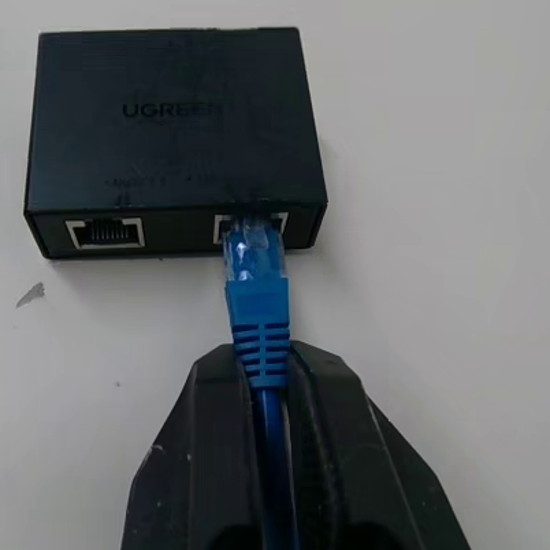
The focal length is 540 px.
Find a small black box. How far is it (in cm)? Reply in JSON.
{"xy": [168, 133], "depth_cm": 10.6}
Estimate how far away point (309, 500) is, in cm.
6.8
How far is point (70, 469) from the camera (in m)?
0.102
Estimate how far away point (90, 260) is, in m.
0.119
